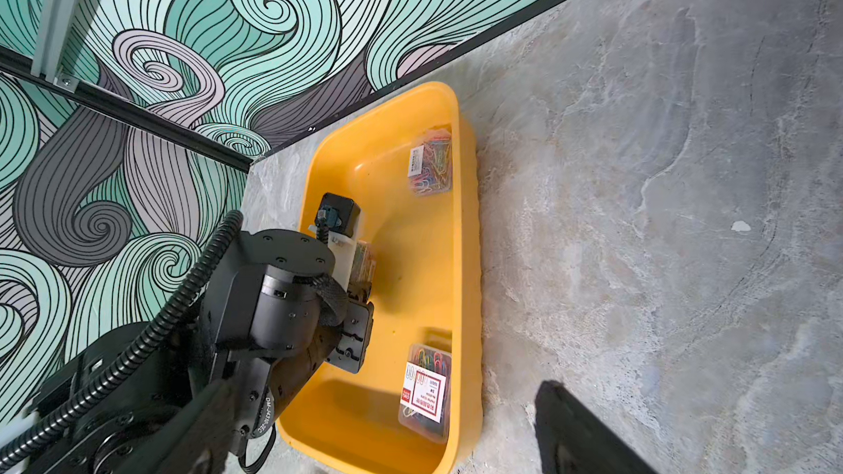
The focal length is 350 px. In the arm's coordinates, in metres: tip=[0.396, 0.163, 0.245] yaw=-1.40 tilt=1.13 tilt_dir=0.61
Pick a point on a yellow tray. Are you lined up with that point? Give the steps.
Yellow tray: at (339, 423)
Going straight down, the gripper lands at: (599, 406)
Error right in the picture ~ -0.257 m
Error up in the picture ~ -0.018 m
Picture right, in the arm's axes = (cos(yaw), sin(yaw)) = (cos(-1.40), sin(-1.40)) = (0.170, -0.985)
Picture up, in the arm's axes = (-sin(yaw), cos(yaw)) = (0.985, 0.170)
Move = error right * picture right + error up * picture up = -0.257 * (0.170, -0.985) + (-0.018) * (0.985, 0.170) = (-0.061, 0.250) m
Target = tip + move = (0.396, 0.163) + (-0.061, 0.250) = (0.335, 0.413) m
Distance to move = sqrt((-0.061)**2 + 0.250**2) = 0.257 m
Lined up (within 0.02 m)? 0.257 >= 0.02, so no
